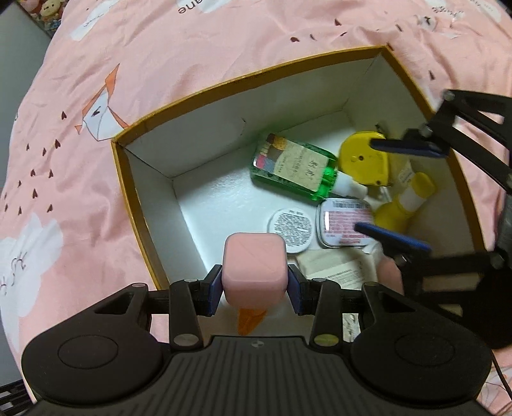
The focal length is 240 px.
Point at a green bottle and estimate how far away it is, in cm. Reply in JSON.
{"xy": [304, 169], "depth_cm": 21.1}
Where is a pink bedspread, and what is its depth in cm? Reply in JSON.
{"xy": [120, 60], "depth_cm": 27.0}
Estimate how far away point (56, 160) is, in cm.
25.1
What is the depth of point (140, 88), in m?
0.251
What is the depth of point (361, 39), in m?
0.224
